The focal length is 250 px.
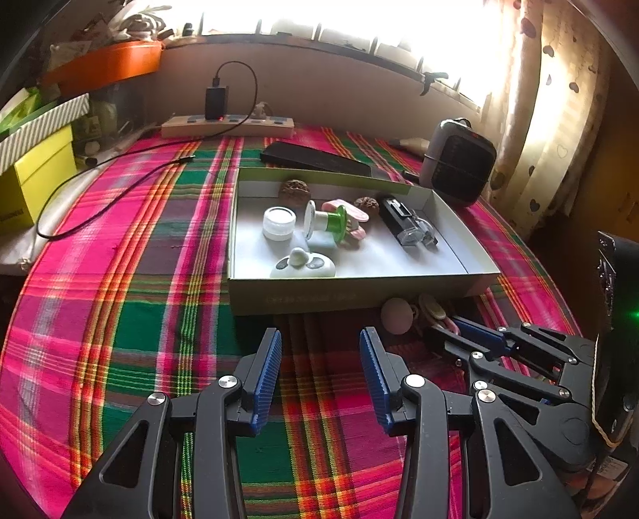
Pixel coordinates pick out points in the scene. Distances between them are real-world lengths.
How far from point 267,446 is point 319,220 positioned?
0.168m

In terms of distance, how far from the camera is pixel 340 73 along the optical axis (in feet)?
1.442

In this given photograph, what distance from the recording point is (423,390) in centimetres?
7.1

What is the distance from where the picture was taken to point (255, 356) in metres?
0.094

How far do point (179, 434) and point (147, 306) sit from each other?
110 millimetres

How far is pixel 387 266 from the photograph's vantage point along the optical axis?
0.708 feet

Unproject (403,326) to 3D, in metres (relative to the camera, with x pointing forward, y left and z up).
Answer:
(0.156, -0.057, -0.037)

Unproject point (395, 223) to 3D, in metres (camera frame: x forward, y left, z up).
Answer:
(0.246, -0.080, 0.051)

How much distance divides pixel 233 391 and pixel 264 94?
0.594 metres

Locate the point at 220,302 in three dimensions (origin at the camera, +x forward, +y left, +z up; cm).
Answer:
(15.8, 6.7, -2.1)

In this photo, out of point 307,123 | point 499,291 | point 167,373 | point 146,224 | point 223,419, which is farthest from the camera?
point 307,123

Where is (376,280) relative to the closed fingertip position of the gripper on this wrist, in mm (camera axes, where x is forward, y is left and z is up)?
(20, -36, 29)

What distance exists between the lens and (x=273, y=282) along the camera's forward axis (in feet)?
0.435

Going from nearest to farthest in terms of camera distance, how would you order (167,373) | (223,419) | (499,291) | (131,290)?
1. (223,419)
2. (167,373)
3. (131,290)
4. (499,291)

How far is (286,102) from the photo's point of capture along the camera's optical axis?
47.2cm

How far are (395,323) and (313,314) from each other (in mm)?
57

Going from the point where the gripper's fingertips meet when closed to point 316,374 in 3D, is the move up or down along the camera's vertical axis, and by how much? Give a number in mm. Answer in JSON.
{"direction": "down", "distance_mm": 27}

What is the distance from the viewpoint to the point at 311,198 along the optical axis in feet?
0.854

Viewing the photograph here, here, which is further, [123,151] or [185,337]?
[123,151]

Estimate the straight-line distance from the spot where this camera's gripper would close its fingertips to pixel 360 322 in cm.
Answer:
5.0

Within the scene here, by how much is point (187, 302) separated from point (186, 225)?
0.085 metres

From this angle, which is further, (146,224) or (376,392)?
(146,224)

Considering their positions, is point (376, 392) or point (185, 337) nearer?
point (376, 392)

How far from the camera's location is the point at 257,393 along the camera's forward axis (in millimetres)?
74

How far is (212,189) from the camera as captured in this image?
243 mm

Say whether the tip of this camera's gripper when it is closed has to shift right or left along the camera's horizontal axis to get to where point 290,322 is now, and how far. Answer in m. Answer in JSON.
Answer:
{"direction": "left", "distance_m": 0.019}

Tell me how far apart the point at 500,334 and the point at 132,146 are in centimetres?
57.3
